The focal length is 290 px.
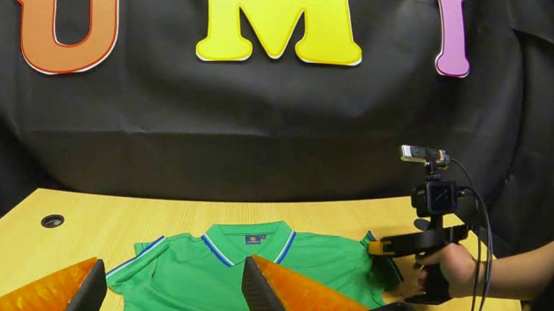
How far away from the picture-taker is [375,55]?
0.566 meters

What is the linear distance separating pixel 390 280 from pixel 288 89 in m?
0.443

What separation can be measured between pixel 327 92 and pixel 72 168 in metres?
0.623

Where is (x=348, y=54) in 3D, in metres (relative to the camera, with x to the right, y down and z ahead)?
(0.167, -0.233, 0.557)

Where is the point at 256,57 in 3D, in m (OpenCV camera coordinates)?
(-0.030, -0.217, 0.530)

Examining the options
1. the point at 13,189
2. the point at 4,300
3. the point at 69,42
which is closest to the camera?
the point at 4,300

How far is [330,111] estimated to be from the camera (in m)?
0.596

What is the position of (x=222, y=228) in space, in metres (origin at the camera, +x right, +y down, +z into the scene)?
(-0.099, 0.160, 0.523)

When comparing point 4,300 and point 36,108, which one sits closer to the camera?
point 4,300

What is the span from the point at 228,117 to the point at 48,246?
18.21 inches

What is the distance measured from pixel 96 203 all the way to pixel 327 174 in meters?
0.541

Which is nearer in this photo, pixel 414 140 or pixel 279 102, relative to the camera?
pixel 279 102

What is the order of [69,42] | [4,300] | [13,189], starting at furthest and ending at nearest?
[13,189]
[69,42]
[4,300]

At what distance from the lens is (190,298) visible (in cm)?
34.2

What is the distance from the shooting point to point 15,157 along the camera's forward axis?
1.642 ft

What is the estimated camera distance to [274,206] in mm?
635

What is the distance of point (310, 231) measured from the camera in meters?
0.551

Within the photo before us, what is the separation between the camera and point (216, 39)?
0.502 meters

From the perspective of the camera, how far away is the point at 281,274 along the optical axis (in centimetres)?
13.4

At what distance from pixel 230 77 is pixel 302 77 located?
148 millimetres

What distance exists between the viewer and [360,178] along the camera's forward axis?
2.204 ft

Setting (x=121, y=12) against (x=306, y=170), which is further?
(x=306, y=170)

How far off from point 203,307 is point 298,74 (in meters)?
0.496
